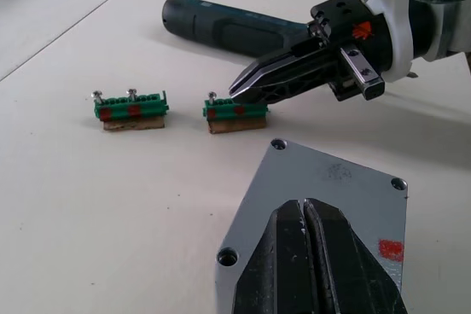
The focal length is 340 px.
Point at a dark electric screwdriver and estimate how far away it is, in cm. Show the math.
Pixel: (251, 34)
Opposite edges: (229, 50), (238, 8)
Size in the image = √((238 − 229)² + (50 − 8)²) = 43 px
Physical size ≈ 3.6 cm
Distance = focal length × physical size ÷ size in the image = 340 × 3.6 ÷ 43 = 28.5 cm
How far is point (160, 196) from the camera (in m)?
0.208
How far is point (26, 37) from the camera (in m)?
0.286
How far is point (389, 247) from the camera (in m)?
0.142
